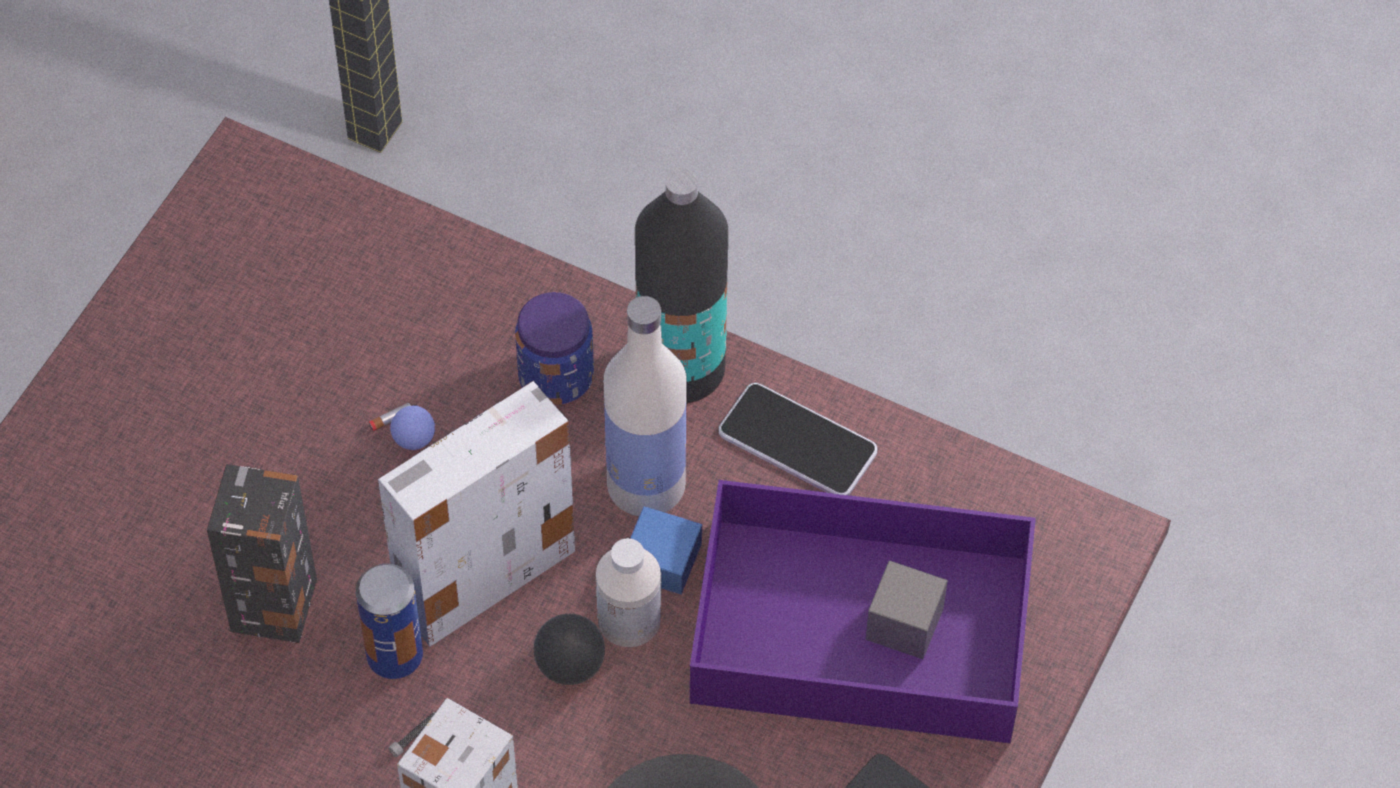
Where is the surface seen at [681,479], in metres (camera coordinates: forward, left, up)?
(3.193, 0.018, -0.082)

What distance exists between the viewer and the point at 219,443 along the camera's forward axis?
128.00 inches

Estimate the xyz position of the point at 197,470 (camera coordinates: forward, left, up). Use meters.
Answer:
(3.235, 0.488, -0.074)

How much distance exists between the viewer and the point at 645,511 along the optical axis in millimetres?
3168

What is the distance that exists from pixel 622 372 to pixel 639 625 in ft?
0.800

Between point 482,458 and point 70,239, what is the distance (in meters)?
1.721

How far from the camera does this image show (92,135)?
4628 millimetres

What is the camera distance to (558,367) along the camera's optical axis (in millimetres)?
3215

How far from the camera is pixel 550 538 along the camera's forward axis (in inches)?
123.40

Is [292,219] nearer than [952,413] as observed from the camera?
Yes

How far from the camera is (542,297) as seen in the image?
322.7cm

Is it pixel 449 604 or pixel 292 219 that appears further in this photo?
pixel 292 219

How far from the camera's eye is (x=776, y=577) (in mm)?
3172

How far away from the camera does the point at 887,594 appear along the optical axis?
121.93 inches

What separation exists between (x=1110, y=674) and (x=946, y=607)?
108.1cm

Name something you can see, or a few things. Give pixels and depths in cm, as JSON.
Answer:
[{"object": "ball", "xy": [569, 649], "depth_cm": 306.1}]

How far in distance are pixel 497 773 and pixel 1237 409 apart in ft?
5.899

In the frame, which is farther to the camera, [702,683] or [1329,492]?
[1329,492]
